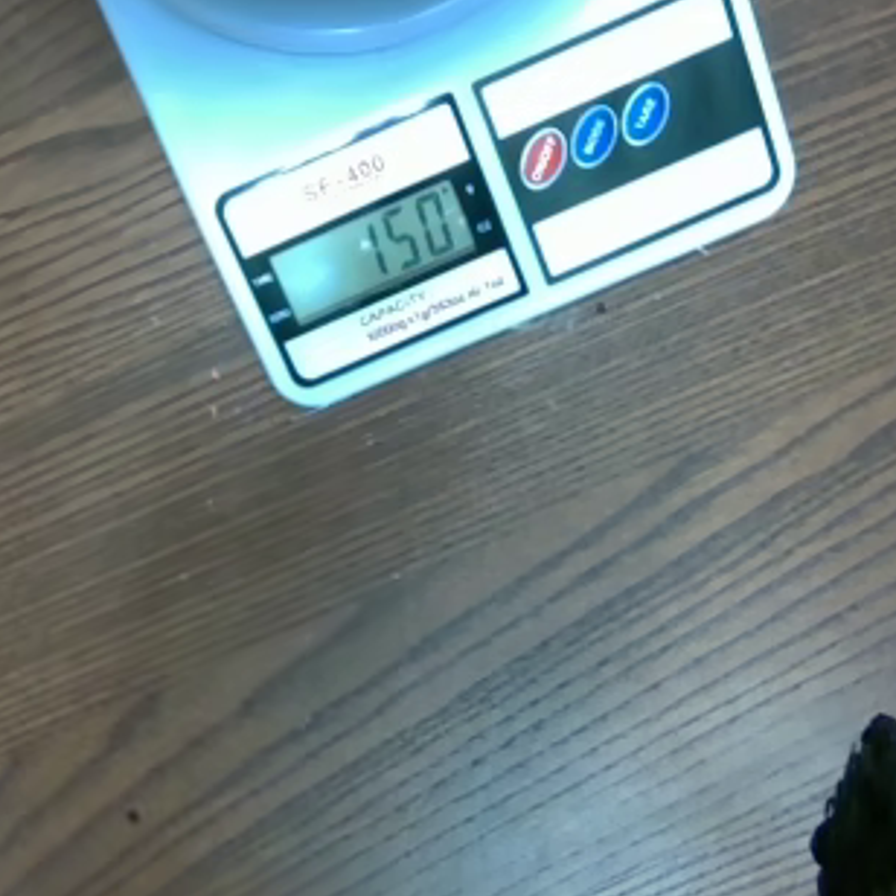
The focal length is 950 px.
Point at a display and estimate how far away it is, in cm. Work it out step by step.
Location: (408, 237)
Edge pixels: (285, 289), (464, 213)
Span in pixels = √((464 − 285)² + (289 − 213)²) = 194 px
Physical span ≈ 5.2 cm
Depth = focal length × physical span / span in pixels = 950 × 5.2 / 194 = 25.5 cm
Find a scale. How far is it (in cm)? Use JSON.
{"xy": [466, 114], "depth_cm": 24.5}
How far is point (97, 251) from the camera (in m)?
0.27
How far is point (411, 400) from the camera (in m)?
0.28
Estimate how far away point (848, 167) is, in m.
0.27
